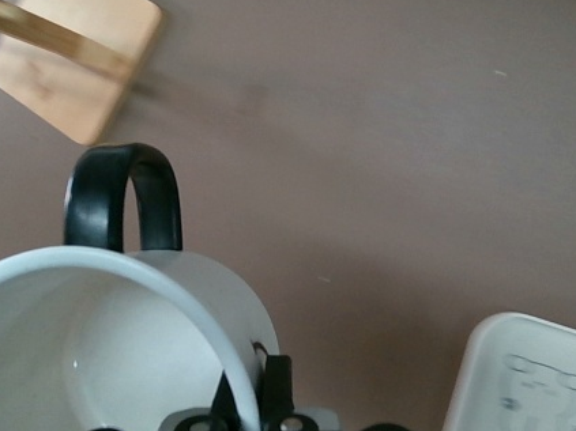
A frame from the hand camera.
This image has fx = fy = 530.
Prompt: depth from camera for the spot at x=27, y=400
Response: roughly 19 cm

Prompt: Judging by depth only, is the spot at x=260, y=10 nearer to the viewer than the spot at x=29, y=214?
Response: yes

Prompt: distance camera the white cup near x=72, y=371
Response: roughly 20 cm

